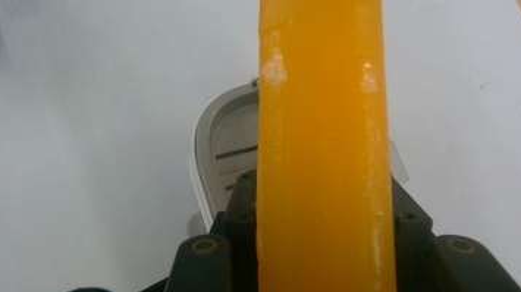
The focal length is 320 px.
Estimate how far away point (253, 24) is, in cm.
21.5
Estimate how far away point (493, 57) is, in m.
0.217
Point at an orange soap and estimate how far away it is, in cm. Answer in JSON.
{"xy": [326, 236], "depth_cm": 6.9}
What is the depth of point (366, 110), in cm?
7.1
